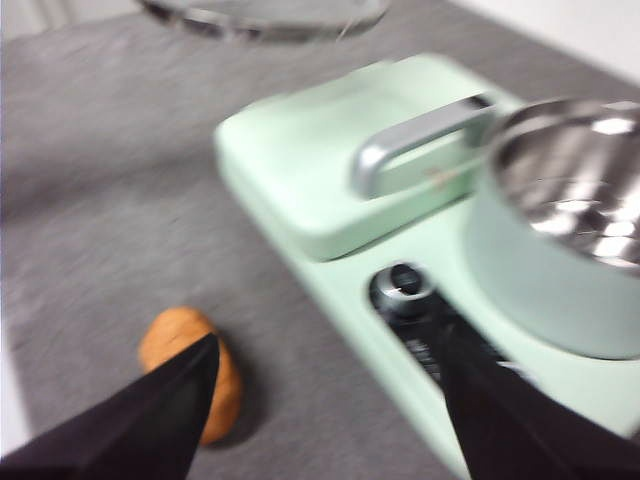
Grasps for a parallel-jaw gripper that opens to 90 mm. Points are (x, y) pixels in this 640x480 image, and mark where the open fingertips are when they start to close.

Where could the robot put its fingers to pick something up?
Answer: [[403, 254], [410, 340]]

